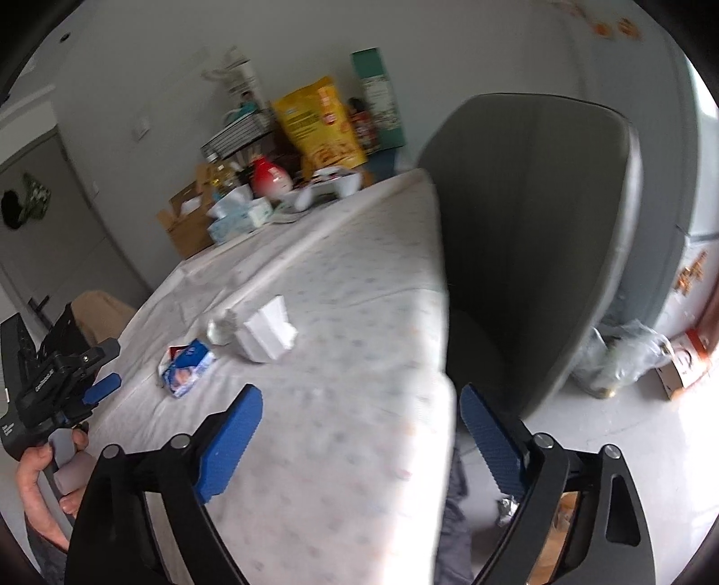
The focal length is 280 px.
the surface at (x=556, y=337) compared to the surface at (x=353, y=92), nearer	The surface at (x=556, y=337)
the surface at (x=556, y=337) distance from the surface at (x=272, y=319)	299 mm
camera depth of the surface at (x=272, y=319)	253 mm
